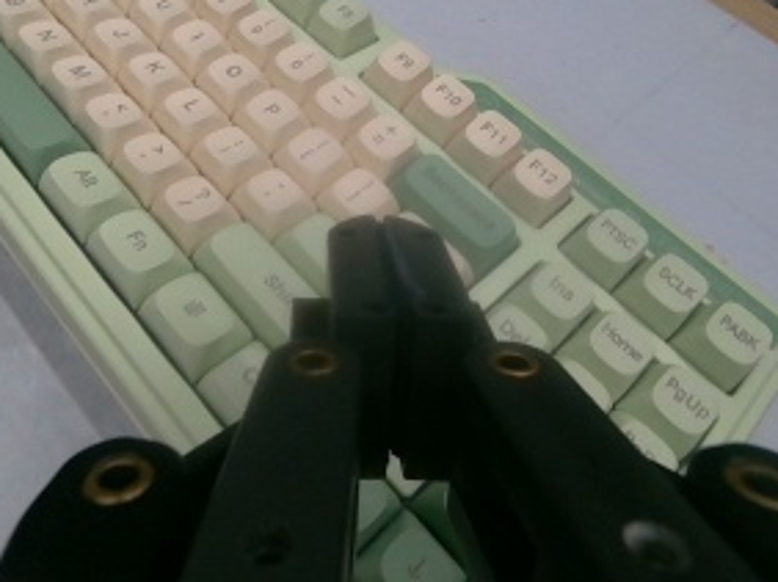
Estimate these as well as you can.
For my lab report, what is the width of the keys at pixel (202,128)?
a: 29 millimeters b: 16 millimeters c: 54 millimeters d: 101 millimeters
b: 16 millimeters
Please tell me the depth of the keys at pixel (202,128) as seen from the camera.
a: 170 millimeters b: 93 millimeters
a: 170 millimeters
